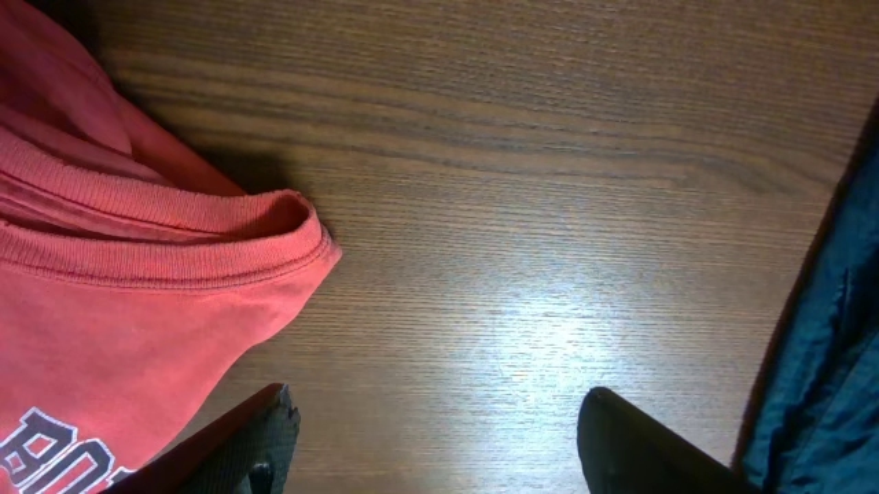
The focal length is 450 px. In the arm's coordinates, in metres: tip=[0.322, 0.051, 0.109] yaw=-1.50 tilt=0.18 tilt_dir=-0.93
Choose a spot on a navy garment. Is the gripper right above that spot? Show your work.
Navy garment: at (813, 446)
Spot straight below the gripper: (398, 237)
Error right in the picture ≈ 0.248 m
Error up in the picture ≈ -0.137 m
Picture right, in the arm's axes = (cos(yaw), sin(yaw)) = (cos(-1.50), sin(-1.50)) = (0.071, -0.997)
Picture up, in the arm's axes = (-sin(yaw), cos(yaw)) = (0.997, 0.071)
Move = error right × picture right + error up × picture up = 0.248 × (0.071, -0.997) + (-0.137) × (0.997, 0.071) = (-0.119, -0.257) m
Goal = tip + move = (0.322, 0.051) + (-0.119, -0.257) = (0.203, -0.206) m
Length of the move = √((-0.119)² + (-0.257)²) = 0.283 m
Lined up (within 0.02 m)? 0.283 ≥ 0.02, so no
